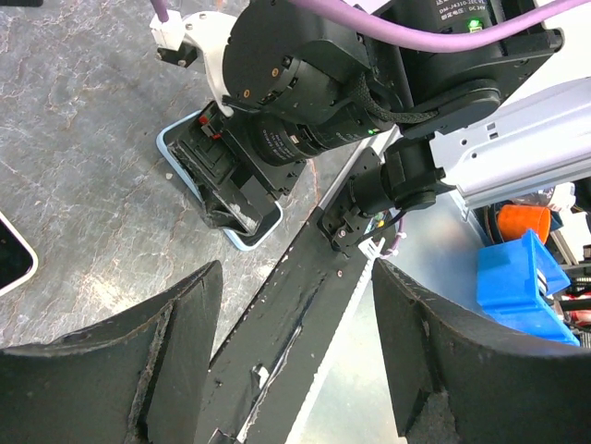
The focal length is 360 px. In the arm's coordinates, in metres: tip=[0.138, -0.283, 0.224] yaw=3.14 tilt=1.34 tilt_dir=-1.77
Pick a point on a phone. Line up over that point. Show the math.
Phone: at (19, 263)
Going straight down, the gripper lands at: (137, 320)
Gap right in the image ≈ -0.090 m
Gap up in the image ≈ 0.031 m
Image right, in the arm's axes = (cos(yaw), sin(yaw)) = (cos(3.14), sin(3.14)) = (-1.000, 0.002)
Image up, in the arm's axes = (-sin(yaw), cos(yaw)) = (-0.002, -1.000)
Move = gap right · image right + gap up · image up = -0.090 · (-1.000, 0.002) + 0.031 · (-0.002, -1.000) = (0.090, -0.031) m
Goal = tip + move = (0.138, -0.283) + (0.090, -0.031) = (0.228, -0.314) m
Distance to move = √(0.090² + (-0.031)²) = 0.095 m
Lined up before moving (within 0.02 m)? 0.095 ≥ 0.02, so no
